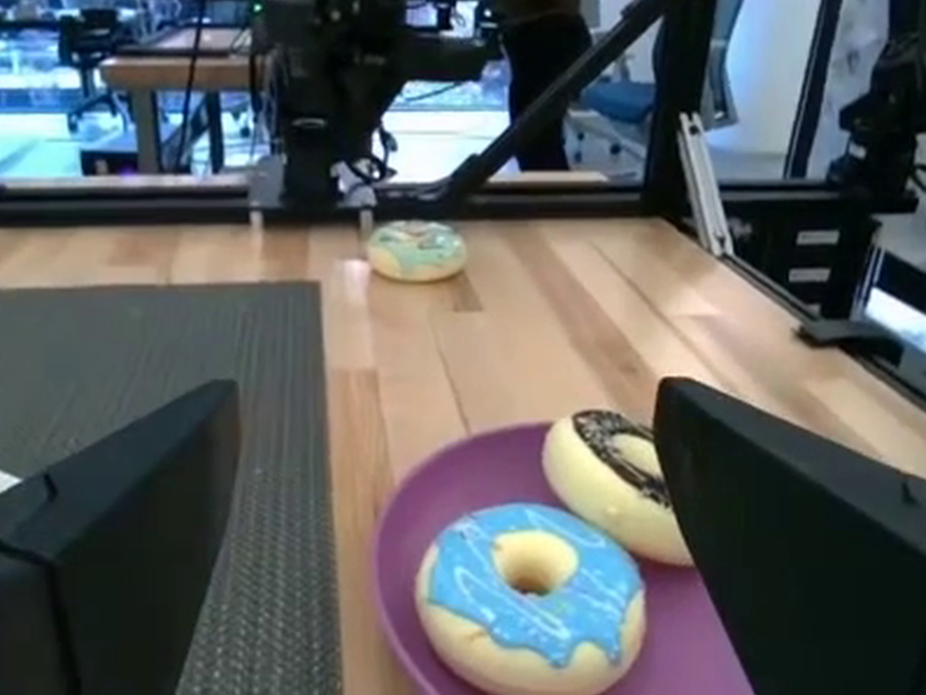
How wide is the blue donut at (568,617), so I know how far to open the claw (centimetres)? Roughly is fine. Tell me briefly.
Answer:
Maybe 7 centimeters.
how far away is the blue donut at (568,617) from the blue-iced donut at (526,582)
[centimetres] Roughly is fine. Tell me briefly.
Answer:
Roughly 3 centimeters.
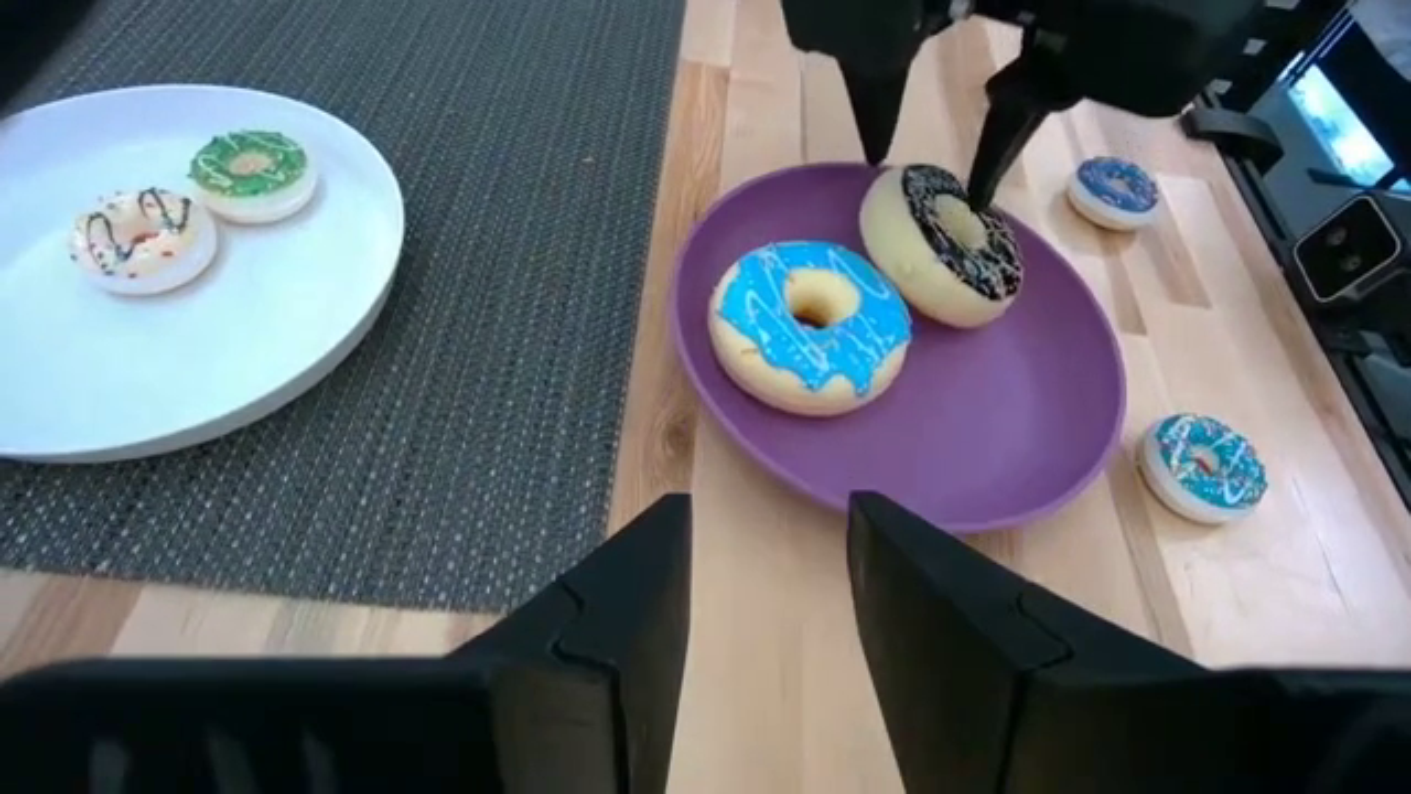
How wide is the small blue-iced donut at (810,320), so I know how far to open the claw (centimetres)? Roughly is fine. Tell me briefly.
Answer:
Maybe 8 centimeters.
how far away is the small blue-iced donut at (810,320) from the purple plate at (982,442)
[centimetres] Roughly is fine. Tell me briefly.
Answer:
Roughly 9 centimeters.
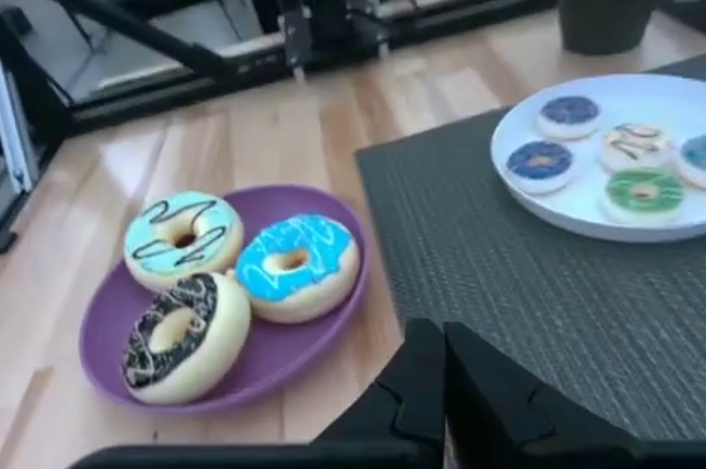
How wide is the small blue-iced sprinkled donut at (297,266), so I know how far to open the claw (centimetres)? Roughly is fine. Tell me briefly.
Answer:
Maybe 7 centimeters.
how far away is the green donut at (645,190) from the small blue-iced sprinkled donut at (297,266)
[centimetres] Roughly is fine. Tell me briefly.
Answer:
Roughly 23 centimeters.
